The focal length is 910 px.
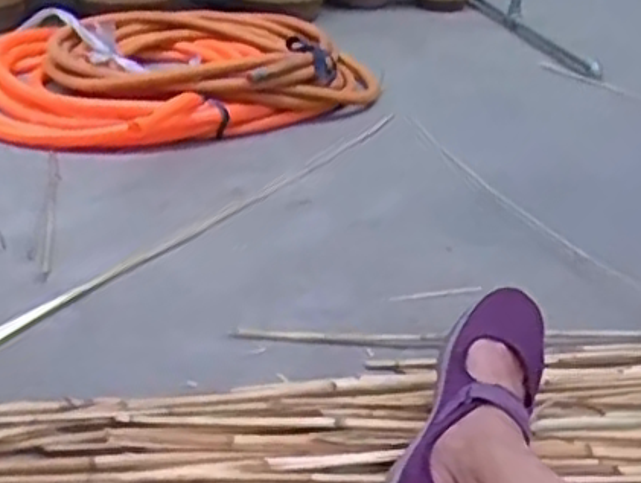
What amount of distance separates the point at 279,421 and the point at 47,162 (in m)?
0.74

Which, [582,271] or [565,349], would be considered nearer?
[565,349]

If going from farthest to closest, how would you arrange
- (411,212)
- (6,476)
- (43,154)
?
(43,154) > (411,212) > (6,476)

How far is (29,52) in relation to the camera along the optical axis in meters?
1.74

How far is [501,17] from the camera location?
2302 millimetres

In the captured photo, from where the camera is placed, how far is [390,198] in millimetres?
1317

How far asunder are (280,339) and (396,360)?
0.13 meters

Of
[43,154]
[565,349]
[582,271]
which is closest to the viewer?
[565,349]

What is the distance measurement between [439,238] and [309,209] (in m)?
0.19

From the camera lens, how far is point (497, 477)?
2.362 ft

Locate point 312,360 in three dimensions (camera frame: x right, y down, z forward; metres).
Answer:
(-0.008, 0.131, 1.005)

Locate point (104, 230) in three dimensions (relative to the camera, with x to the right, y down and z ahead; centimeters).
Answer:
(-29.4, -1.5, 124.4)

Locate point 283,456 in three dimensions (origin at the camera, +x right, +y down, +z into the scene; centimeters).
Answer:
(-3.4, 19.7, 83.8)

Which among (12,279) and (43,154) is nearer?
(12,279)

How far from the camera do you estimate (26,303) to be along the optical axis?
3.573ft

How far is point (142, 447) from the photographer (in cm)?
83.3

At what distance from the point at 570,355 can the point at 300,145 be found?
72.7cm

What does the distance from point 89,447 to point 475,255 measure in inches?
25.16

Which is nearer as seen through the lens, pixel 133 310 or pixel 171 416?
pixel 171 416

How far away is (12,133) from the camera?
1.52 m

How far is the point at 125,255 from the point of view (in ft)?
3.87

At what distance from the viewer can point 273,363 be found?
995mm

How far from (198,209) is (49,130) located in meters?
0.37
